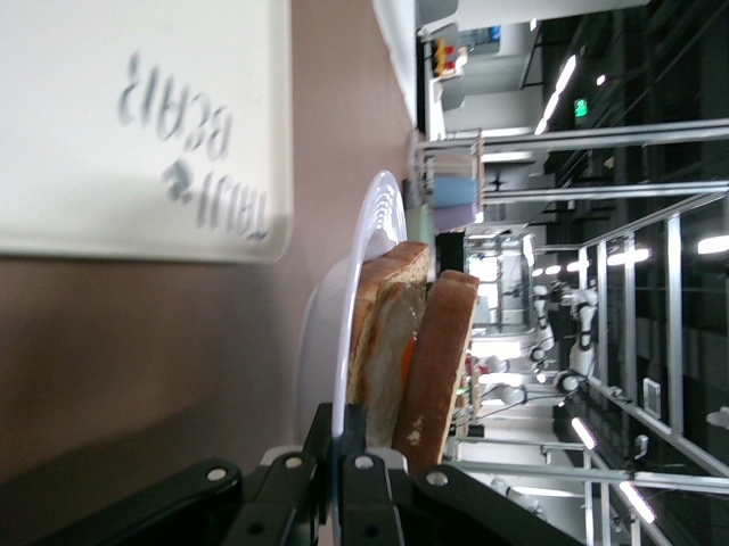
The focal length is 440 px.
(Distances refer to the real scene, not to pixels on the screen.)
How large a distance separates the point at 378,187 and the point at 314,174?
0.210 metres

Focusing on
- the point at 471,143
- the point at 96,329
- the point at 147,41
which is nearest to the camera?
the point at 96,329

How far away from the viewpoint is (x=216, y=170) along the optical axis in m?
0.236

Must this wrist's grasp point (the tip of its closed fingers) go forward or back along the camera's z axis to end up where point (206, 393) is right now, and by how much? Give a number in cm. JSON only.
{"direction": "forward", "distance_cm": 5.7}

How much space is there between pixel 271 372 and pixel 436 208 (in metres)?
0.869

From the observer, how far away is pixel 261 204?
0.940 ft

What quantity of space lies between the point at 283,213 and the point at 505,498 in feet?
0.799

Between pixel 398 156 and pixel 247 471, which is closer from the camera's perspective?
pixel 247 471

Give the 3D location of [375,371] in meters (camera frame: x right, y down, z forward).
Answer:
(0.003, 0.037, 0.175)

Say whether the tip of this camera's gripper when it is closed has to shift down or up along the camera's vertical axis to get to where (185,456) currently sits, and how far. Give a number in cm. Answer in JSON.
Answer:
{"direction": "down", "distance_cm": 2.0}

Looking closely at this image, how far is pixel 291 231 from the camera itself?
0.310 meters

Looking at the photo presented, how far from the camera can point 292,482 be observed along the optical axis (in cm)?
10.8

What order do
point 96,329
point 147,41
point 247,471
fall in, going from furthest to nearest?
point 247,471 → point 147,41 → point 96,329

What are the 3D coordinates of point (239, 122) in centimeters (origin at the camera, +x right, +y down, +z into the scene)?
(-7.6, -9.2, 26.0)

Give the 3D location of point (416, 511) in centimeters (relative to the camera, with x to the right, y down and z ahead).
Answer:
(1.2, 5.7, 10.8)

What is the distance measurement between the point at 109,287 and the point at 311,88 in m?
0.290

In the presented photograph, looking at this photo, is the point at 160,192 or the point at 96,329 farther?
the point at 160,192

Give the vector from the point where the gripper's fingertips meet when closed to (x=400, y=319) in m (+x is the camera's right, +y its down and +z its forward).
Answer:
(0.024, -0.045, 0.025)

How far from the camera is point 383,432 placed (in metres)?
0.169

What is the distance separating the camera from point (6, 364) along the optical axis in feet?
0.415

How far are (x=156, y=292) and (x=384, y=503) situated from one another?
138mm

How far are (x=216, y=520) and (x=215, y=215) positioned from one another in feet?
0.534

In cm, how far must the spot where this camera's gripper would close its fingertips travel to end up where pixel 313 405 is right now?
1.7

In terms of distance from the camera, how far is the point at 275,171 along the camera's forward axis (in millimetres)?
302

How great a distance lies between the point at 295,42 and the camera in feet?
1.163

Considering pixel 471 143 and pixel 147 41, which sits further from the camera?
pixel 471 143

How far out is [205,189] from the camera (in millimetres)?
225
